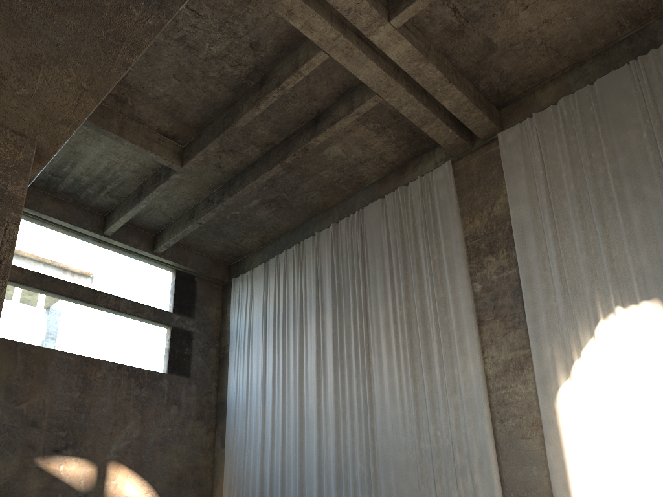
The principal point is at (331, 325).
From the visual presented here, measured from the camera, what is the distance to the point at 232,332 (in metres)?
16.2

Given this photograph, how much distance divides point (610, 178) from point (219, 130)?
24.0 feet

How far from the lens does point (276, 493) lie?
519 inches

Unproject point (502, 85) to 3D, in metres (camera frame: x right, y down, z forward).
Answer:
(3.32, -4.64, 11.02)

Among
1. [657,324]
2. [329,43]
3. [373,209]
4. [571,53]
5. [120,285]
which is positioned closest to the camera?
[657,324]

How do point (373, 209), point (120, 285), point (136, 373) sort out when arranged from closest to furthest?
point (373, 209)
point (136, 373)
point (120, 285)

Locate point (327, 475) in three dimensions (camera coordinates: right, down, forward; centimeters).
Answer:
(-9, 323, 1218)

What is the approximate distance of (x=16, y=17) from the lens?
3188 millimetres

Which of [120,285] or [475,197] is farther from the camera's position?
[120,285]

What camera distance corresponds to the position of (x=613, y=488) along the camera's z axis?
818 centimetres

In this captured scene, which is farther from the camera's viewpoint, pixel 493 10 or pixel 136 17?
pixel 493 10

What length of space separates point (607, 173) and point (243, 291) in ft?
32.8

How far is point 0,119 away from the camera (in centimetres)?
391

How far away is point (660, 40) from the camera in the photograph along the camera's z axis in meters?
9.58

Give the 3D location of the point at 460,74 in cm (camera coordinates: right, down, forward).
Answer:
(240, -470, 1064)

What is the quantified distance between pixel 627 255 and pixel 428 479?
5071 millimetres

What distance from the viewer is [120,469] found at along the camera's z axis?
44.6 ft

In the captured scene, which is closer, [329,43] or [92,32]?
[92,32]

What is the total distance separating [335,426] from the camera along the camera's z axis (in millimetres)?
12369

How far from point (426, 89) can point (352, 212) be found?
4198mm

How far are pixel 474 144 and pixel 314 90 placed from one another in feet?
11.5

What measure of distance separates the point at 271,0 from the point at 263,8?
2.62ft

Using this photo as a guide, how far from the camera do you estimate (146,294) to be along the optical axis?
41449 millimetres
